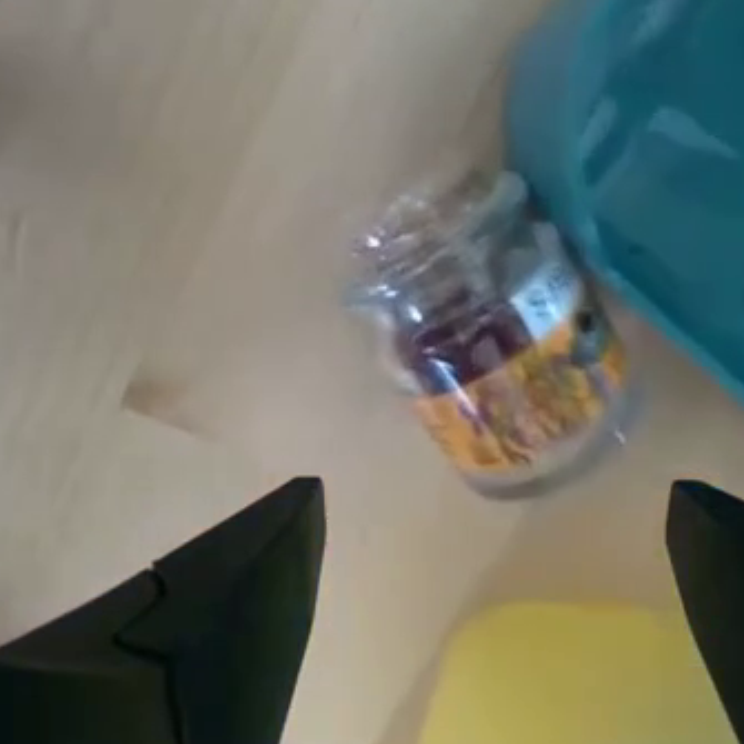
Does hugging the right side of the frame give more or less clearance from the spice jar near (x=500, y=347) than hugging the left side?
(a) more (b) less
(b) less
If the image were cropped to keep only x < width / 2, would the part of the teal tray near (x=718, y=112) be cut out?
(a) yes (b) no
(a) yes
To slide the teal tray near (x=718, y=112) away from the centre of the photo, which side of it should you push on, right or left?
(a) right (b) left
(b) left
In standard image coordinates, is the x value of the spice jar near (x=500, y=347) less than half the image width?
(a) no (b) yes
(a) no
